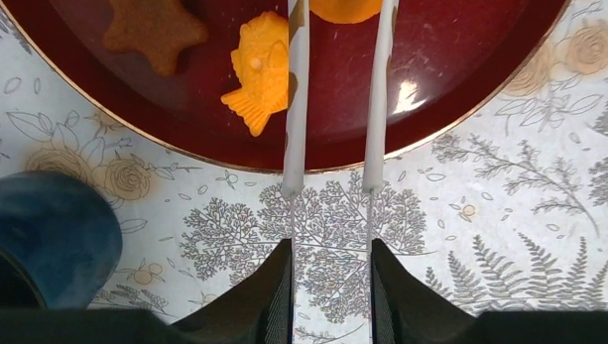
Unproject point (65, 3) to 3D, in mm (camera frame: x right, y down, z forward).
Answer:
(-122, -87, 234)

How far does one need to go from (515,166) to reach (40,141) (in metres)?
0.28

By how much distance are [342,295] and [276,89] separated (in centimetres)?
14.4

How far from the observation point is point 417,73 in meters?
0.23

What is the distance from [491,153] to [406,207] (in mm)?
61

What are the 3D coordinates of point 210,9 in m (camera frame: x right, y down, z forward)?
(-0.048, -0.085, 0.232)

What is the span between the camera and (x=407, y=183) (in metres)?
0.26

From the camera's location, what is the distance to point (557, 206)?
0.26 meters

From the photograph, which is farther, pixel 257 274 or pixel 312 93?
pixel 312 93

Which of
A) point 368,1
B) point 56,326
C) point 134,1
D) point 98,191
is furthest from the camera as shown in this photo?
point 98,191

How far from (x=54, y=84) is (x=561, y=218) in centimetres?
31.5

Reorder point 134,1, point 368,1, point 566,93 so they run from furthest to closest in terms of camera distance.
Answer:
point 566,93 > point 134,1 > point 368,1

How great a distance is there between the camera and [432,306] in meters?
0.08

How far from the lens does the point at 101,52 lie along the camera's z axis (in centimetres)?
24.0

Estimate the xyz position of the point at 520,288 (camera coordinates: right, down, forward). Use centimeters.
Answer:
(14.8, 8.0, 27.6)

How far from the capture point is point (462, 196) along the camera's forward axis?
25.9cm

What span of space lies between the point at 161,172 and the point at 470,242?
0.651ft

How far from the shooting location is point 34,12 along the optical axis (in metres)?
0.22

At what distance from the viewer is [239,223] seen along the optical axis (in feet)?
0.89

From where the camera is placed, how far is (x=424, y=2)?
0.23m

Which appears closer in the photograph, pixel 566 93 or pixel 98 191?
pixel 566 93

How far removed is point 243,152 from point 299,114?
0.11 meters
